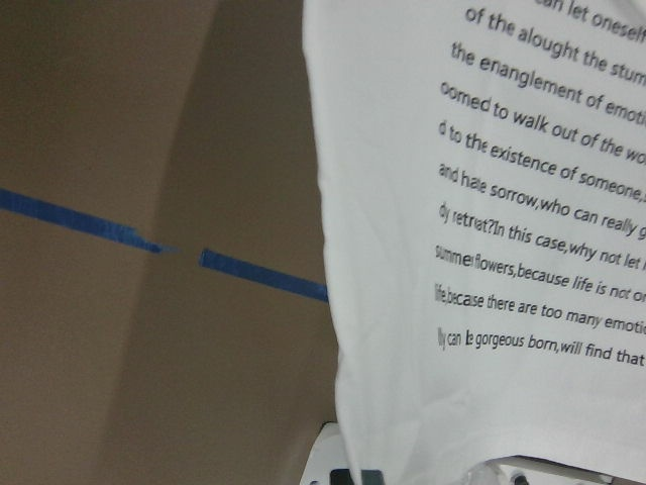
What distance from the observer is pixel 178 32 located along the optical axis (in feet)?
0.84

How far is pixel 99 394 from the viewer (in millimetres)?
284

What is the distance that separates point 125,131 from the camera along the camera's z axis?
259 mm

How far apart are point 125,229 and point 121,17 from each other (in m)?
0.11

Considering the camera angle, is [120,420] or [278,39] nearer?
[278,39]

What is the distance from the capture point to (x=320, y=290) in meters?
0.30

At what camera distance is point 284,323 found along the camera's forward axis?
0.30m

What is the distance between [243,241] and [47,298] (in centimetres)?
11.5

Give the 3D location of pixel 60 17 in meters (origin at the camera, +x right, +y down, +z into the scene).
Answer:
(-0.137, -0.118, 0.242)

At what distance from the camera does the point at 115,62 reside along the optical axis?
0.25 metres

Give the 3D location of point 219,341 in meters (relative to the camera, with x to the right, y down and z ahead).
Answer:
(-0.065, 0.060, 0.295)

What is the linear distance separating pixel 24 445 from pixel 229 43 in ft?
0.87

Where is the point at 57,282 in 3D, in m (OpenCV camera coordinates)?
(-0.152, 0.021, 0.267)

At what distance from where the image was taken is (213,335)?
294 mm

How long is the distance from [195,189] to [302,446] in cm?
18.6

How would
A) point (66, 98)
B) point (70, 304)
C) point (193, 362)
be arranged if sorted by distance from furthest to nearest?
1. point (193, 362)
2. point (70, 304)
3. point (66, 98)

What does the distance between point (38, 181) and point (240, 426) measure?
19.2cm

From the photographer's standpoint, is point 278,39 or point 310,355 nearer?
point 278,39

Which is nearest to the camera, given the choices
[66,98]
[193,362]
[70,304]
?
[66,98]

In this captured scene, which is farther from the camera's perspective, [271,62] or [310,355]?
[310,355]

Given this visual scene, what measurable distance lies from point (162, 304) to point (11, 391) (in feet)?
0.32

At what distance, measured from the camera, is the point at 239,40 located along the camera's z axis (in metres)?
0.26

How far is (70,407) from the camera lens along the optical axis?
28.2 centimetres
